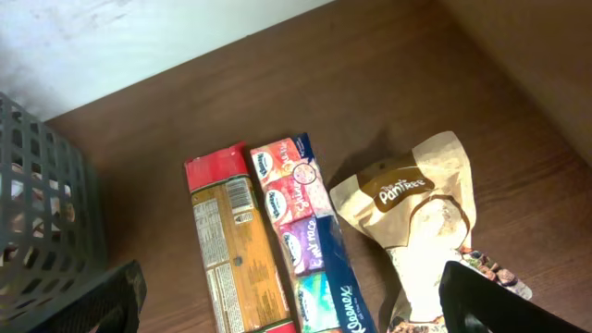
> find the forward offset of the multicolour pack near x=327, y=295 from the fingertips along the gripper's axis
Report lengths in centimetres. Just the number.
14
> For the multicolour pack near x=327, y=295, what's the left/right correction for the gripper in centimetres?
3 right
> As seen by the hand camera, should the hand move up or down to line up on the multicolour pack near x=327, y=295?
down
